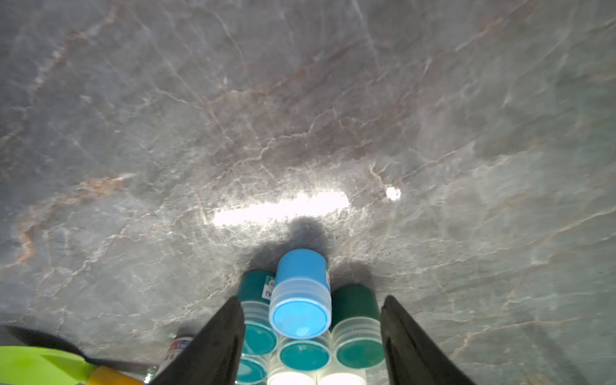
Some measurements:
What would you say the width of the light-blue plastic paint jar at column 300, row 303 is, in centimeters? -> 3.2 centimeters
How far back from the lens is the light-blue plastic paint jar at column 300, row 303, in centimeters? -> 11.1 centimeters
